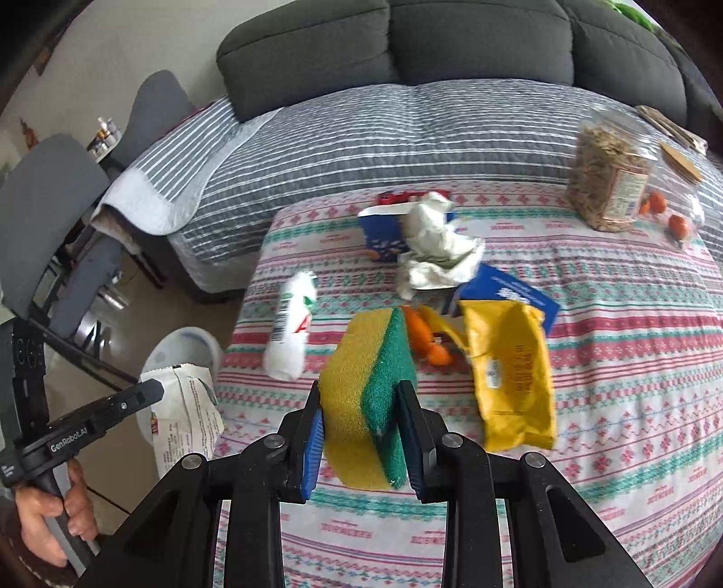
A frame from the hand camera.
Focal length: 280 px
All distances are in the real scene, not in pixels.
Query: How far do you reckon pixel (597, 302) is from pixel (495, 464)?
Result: 239 mm
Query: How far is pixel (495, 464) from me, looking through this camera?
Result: 68 mm
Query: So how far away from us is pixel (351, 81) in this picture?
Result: 591 mm
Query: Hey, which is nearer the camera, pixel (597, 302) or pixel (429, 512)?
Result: pixel (429, 512)
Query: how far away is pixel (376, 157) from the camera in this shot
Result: 361 mm
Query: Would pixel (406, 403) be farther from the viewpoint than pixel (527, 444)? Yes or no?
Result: no
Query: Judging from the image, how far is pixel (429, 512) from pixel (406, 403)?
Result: 135 mm
